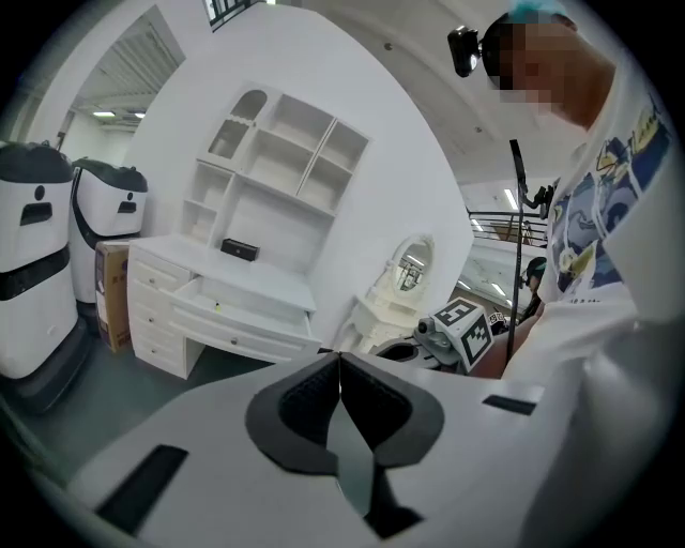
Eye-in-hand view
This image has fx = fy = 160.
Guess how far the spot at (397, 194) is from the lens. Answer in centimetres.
128.7 cm, roughly.
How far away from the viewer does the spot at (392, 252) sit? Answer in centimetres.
Approximately 143.7 cm.
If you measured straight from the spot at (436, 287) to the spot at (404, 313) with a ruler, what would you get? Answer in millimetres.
595 mm or so.
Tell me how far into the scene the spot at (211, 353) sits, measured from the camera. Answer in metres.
0.933 m from the camera.
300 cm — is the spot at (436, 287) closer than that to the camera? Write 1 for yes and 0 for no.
1
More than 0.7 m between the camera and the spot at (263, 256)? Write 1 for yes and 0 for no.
1
